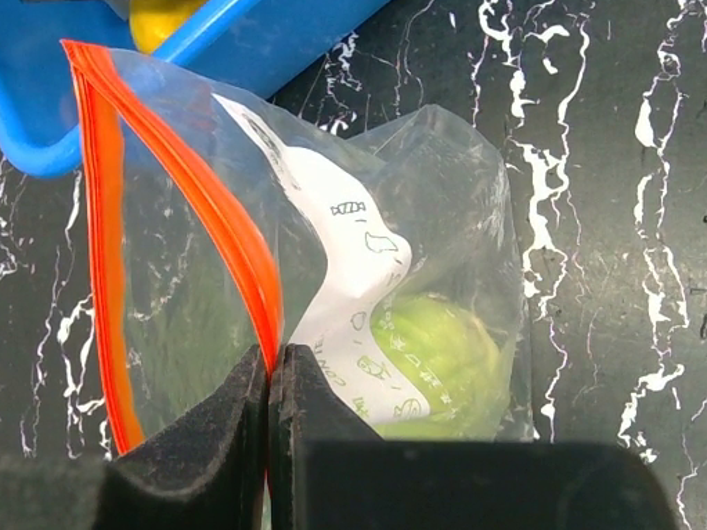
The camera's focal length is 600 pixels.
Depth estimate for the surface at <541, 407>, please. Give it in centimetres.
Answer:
34.4
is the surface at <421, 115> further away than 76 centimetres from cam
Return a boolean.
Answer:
false
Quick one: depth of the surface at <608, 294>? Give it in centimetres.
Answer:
34.1
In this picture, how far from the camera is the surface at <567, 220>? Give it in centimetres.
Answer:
35.3
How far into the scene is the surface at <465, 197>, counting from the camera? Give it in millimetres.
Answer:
363
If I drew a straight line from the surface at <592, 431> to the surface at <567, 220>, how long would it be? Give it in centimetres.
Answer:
11.8
